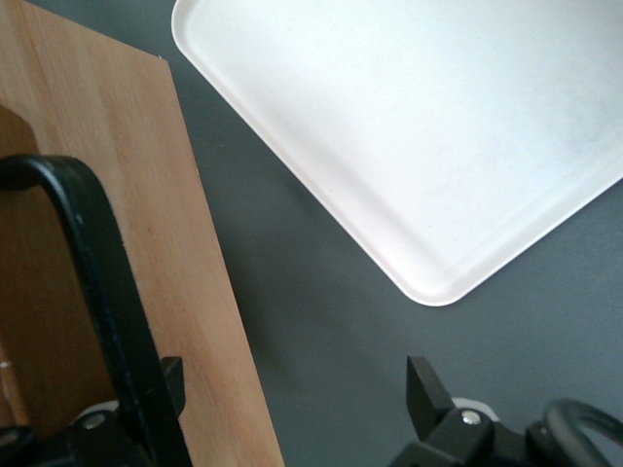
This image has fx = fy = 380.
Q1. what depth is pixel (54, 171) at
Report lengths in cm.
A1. About 9.7 centimetres.

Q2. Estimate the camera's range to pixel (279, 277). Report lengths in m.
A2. Looks like 0.391 metres.

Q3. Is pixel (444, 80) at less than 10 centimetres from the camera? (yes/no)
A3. no

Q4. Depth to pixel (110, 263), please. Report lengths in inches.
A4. Close to 4.0 inches.

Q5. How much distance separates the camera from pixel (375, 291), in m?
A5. Close to 0.360 metres.

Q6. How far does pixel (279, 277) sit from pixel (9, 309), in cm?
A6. 28.4 centimetres

